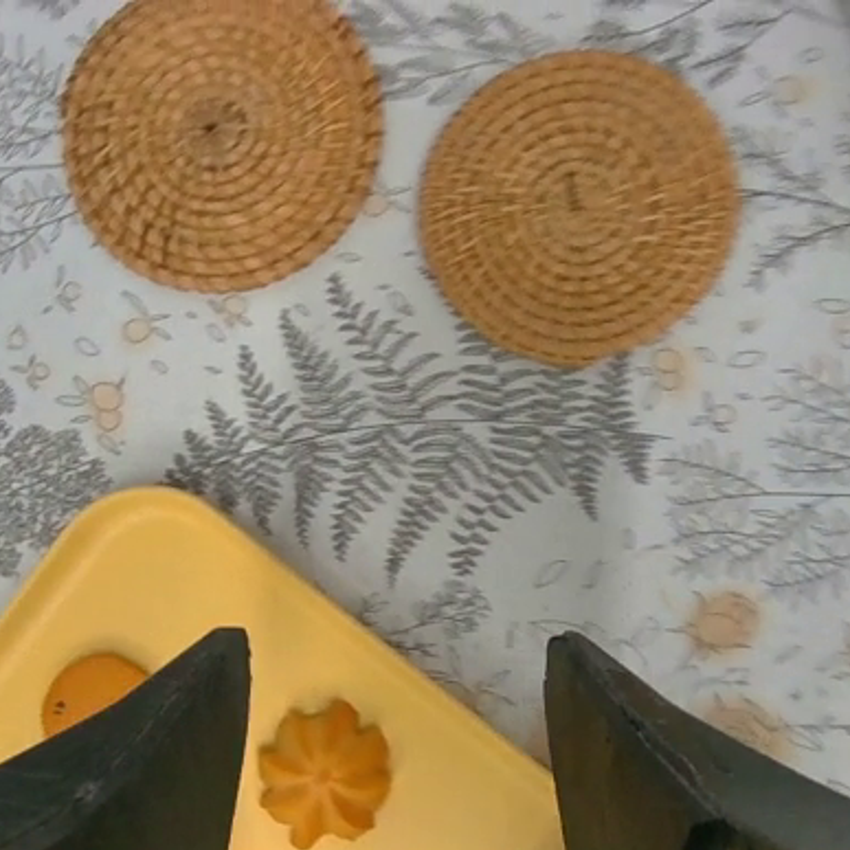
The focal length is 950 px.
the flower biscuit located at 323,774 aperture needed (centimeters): 4
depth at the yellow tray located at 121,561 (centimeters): 31
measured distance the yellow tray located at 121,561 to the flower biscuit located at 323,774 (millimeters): 94
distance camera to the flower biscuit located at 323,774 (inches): 12
